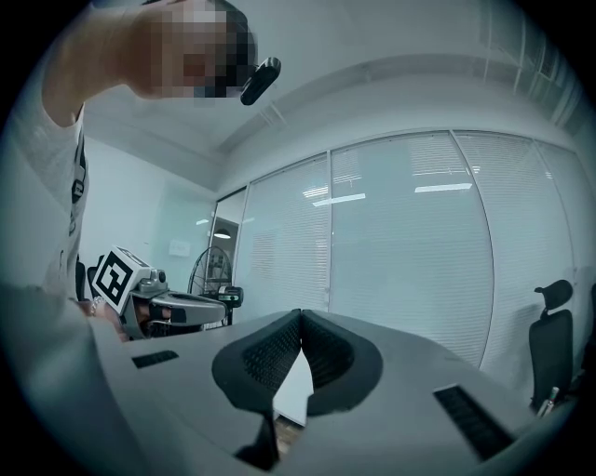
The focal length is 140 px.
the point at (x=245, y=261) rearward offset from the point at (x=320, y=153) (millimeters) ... 320
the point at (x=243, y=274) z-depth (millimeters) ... 1549
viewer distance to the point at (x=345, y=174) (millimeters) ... 1081
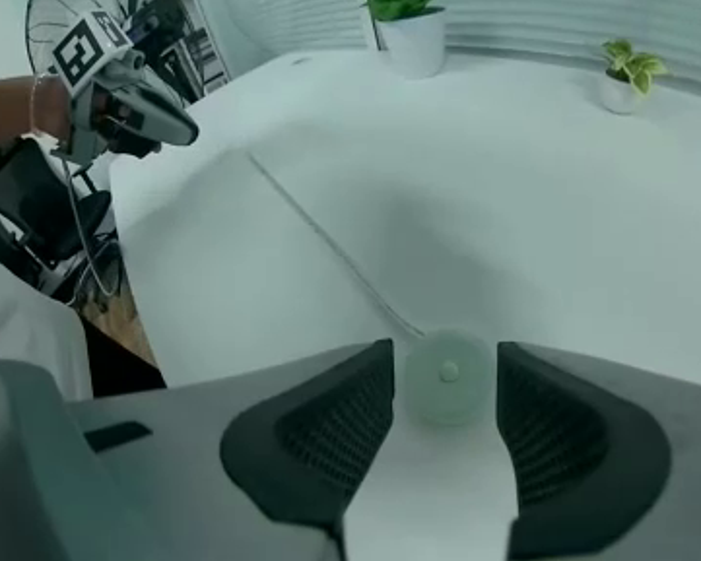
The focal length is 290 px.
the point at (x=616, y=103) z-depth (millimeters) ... 190
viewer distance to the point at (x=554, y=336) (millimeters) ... 147
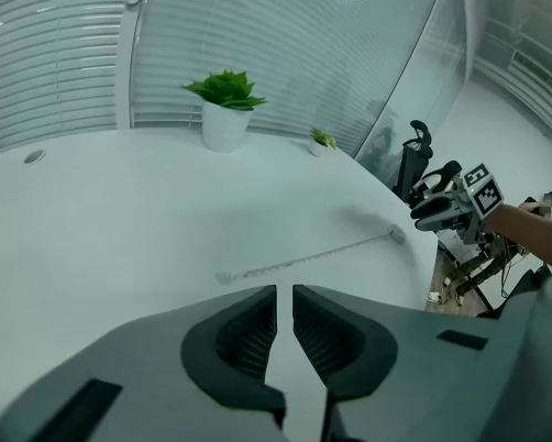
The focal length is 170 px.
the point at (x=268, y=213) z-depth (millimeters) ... 276
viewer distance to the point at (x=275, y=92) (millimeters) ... 440
